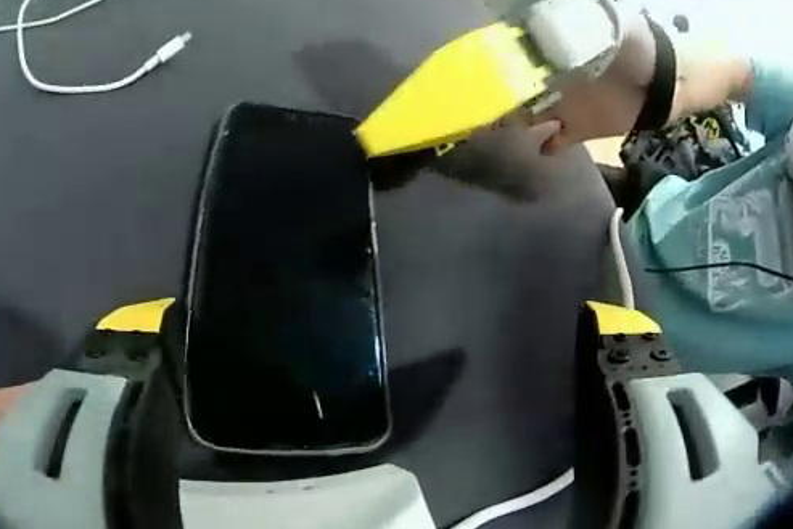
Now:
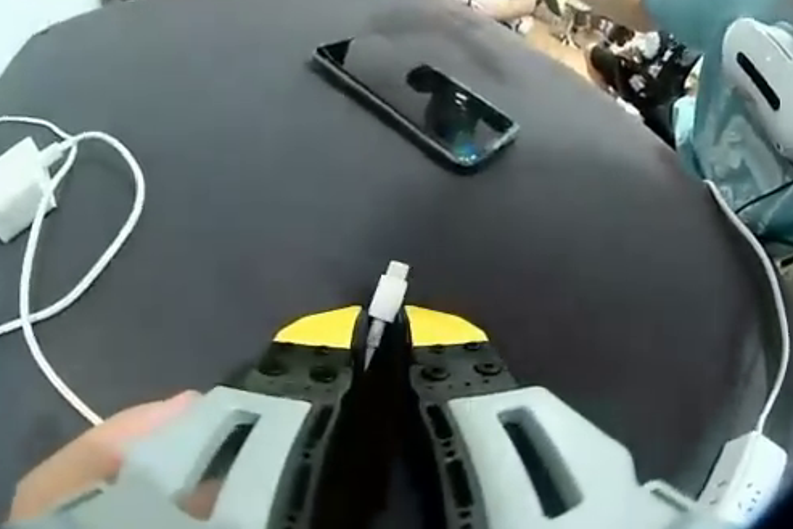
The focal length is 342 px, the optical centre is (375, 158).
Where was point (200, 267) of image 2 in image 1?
[117, 20]
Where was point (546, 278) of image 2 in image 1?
[288, 107]
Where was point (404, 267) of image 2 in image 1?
[190, 37]
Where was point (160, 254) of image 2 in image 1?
[106, 12]
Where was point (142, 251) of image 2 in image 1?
[100, 9]
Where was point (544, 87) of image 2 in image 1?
hidden
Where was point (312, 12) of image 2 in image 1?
out of view
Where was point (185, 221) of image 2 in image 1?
[129, 3]
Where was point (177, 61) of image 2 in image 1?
out of view
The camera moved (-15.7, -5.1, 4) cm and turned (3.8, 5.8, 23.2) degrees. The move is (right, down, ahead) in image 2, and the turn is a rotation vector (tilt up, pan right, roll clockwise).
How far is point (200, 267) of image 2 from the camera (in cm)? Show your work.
In image 1: (117, 20)
Lens distortion: too large to triangulate
Depth ≈ 12.6 cm
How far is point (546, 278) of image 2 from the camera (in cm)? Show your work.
In image 1: (288, 107)
Lens distortion: too large to triangulate
Depth ≈ 14.5 cm
